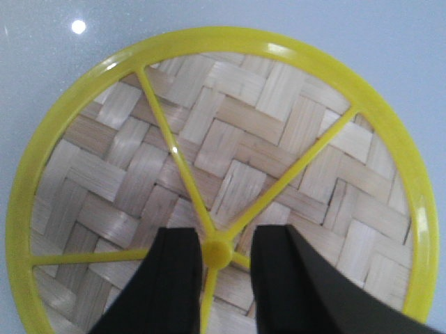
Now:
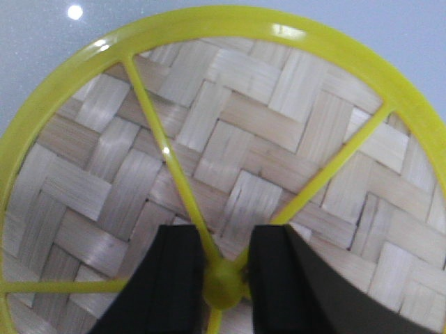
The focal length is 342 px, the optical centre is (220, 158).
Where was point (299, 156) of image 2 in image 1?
[280, 148]
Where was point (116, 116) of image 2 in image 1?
[130, 116]
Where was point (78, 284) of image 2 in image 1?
[96, 255]
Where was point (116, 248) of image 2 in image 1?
[129, 223]
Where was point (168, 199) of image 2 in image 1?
[173, 183]
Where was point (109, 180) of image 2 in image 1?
[124, 168]
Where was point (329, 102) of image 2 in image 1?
[305, 105]
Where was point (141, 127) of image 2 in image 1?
[150, 125]
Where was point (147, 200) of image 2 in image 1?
[155, 184]
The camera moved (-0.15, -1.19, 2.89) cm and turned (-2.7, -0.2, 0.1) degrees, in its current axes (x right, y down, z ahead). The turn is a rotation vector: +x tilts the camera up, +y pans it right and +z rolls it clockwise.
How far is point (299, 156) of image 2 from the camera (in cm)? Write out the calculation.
Same point in image 1: (280, 148)
Lens distortion: small
Without the rotation = (280, 148) rotated by (2.7, 0.2, -0.1) degrees = (281, 132)
Disparity in y = 132 − 156 = -24 px
Pixels from centre = 132 − 158 = -26 px
Depth = (focal length × move down − pixels from centre × move ahead) ÷ disparity = (342 × (-1.19) − (-26) × 2.89) ÷ (-24) = (-406.98 − (-75.14)) ÷ (-24) = -331.84 ÷ (-24) = 13.8 cm
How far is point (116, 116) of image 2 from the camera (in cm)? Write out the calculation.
Same point in image 1: (130, 116)
Lens distortion: small
Without the rotation = (130, 116) rotated by (2.7, 0.2, -0.1) degrees = (131, 100)
Disparity in y = 100 − 116 = -16 px
Pixels from centre = 100 − 158 = -58 px
Depth = (focal length × move down − pixels from centre × move ahead) ÷ disparity = (342 × (-1.19) − (-58) × 2.89) ÷ (-16) = (-406.98 − (-167.62)) ÷ (-16) = -239.36 ÷ (-16) = 15.0 cm
